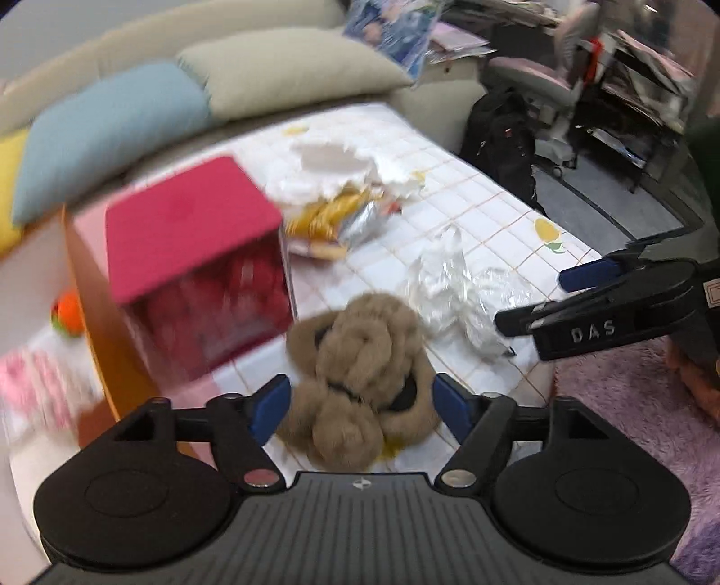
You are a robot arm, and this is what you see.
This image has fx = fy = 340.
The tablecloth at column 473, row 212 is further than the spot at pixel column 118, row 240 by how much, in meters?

The tablecloth at column 473, row 212 sits 0.215 meters further back.

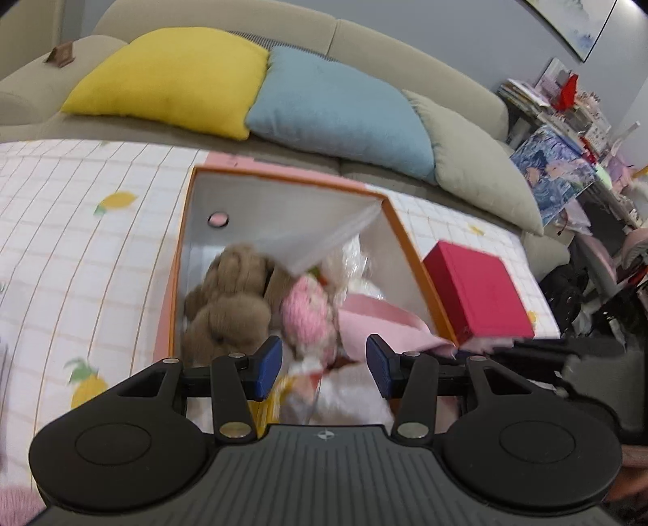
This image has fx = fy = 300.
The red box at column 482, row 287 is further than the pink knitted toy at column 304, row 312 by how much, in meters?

The red box at column 482, row 287 sits 0.045 meters further back.

